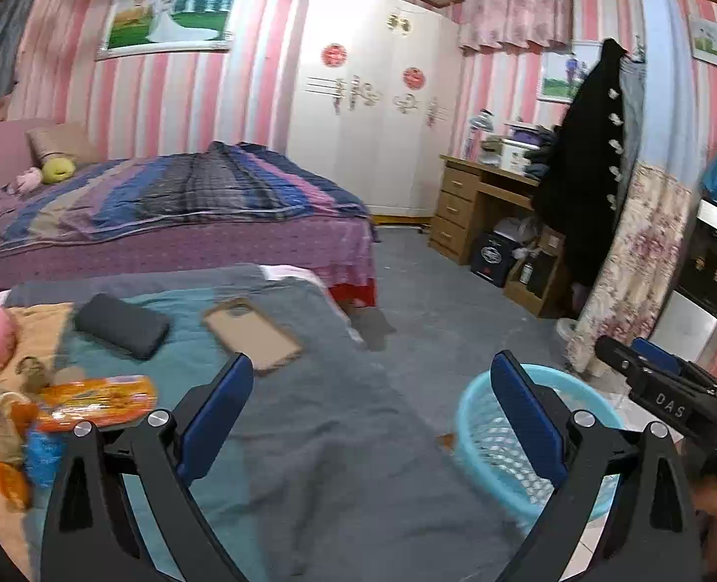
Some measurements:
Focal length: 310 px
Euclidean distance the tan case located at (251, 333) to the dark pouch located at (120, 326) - 18.6 centimetres
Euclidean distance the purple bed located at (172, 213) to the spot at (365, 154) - 188.8 centimetres
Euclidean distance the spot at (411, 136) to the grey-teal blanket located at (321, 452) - 267.4 centimetres
